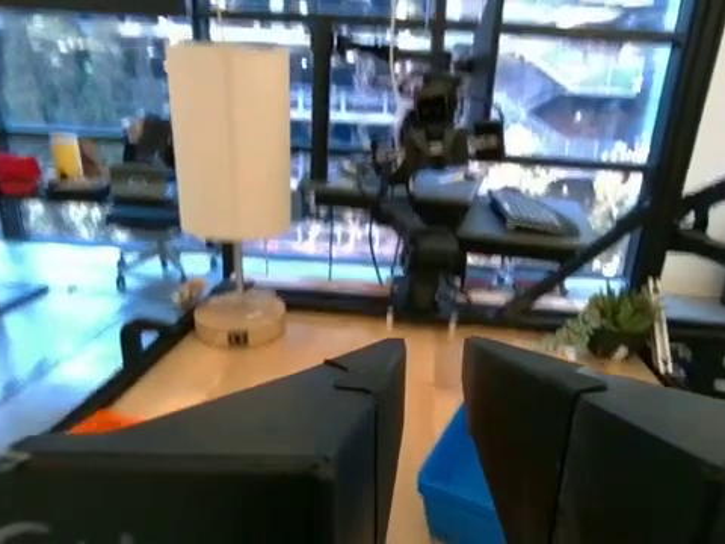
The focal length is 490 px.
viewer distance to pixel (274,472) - 1.4 in
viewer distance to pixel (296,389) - 2.7 in
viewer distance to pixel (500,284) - 41.2 in
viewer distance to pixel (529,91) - 112.2 in
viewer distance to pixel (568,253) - 47.9 in
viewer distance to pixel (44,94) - 117.5 in
